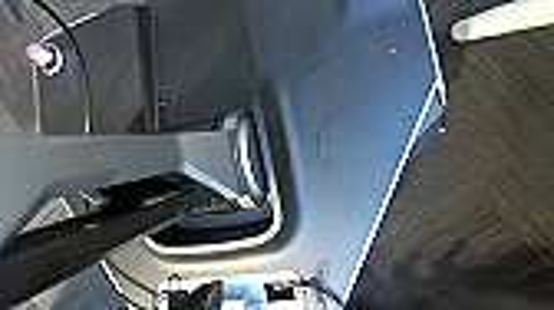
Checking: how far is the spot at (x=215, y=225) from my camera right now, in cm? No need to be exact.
42 cm.
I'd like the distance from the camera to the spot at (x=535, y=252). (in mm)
550 mm.
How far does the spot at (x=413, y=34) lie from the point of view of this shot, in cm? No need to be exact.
35 cm.
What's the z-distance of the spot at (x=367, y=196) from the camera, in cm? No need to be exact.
36 cm.
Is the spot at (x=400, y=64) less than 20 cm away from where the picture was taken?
No.
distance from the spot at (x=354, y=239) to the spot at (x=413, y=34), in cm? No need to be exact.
26 cm.
